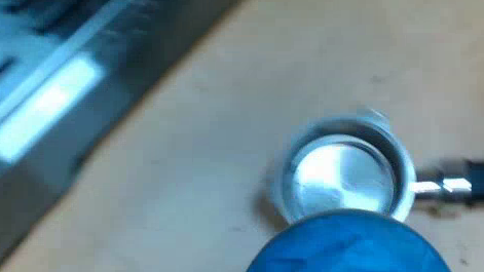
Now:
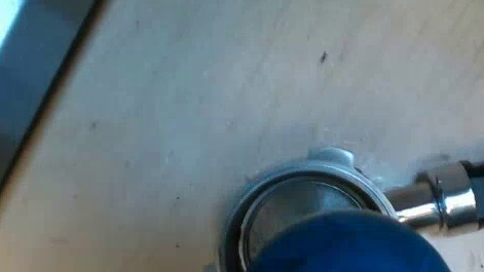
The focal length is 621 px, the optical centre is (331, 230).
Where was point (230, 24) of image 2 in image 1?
[315, 42]
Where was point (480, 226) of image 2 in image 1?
[470, 209]
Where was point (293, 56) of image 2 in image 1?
[354, 72]
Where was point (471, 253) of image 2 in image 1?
[461, 236]
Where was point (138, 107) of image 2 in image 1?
[237, 82]
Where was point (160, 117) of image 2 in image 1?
[252, 92]
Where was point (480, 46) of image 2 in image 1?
out of view
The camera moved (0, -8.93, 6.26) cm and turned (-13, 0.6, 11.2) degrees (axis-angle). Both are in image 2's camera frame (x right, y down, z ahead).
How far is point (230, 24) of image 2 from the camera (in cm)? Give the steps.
In image 1: (315, 42)
Lens distortion: small
Without the rotation = (315, 42) rotated by (13, -0.6, -11.2) degrees = (252, -117)
Shift in y = -117 − 24 = -141 px
Pixels from centre = -117 − 230 = -347 px
Depth = (focal length × move down − pixels from centre × move ahead) ÷ shift = (621 × (-8.93) − (-347) × 6.26) ÷ (-141) = (-5545.53 − (-2172.22)) ÷ (-141) = -3373.31 ÷ (-141) = 23.9 cm
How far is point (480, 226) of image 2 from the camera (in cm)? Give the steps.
In image 1: (470, 209)
Lens distortion: small
Without the rotation = (470, 209) rotated by (13, -0.6, -11.2) degrees = (447, 38)
Shift in y = 38 − 226 = -188 px
Pixels from centre = 38 − 230 = -192 px
Depth = (focal length × move down − pixels from centre × move ahead) ÷ shift = (621 × (-8.93) − (-192) × 6.26) ÷ (-188) = (-5545.53 − (-1201.92)) ÷ (-188) = -4343.61 ÷ (-188) = 23.1 cm
